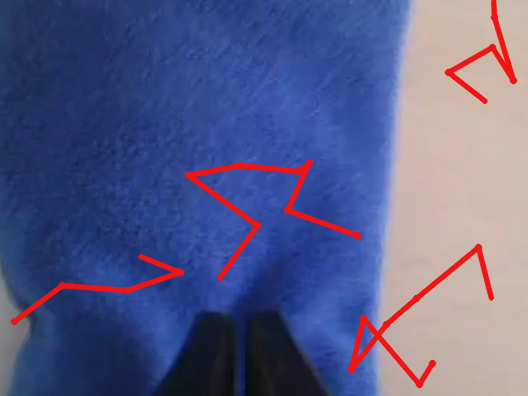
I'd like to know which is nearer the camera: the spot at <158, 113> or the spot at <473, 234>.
Of the spot at <158, 113> and the spot at <473, 234>, the one in front from the camera's view is the spot at <158, 113>.
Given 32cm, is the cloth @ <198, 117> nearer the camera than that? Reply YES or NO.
YES
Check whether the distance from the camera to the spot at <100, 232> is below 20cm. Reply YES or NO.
YES
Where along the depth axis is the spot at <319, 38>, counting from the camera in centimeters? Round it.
The camera is separated from the spot at <319, 38> by 14cm.
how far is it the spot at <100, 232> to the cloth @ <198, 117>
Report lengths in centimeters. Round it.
The cloth @ <198, 117> lies at a distance from the spot at <100, 232> of about 3cm.
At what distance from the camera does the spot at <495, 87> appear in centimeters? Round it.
The estimated depth of the spot at <495, 87> from the camera is 20cm.
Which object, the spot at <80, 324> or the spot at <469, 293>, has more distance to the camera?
Of the pair the spot at <80, 324> and the spot at <469, 293>, the one farther out is the spot at <469, 293>.
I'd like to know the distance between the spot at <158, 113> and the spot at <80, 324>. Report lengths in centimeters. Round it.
The real-world distance between the spot at <158, 113> and the spot at <80, 324> is approximately 4cm.
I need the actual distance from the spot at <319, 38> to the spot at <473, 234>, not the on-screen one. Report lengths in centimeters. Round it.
Measured in 3D, the distance from the spot at <319, 38> to the spot at <473, 234> is 8cm.
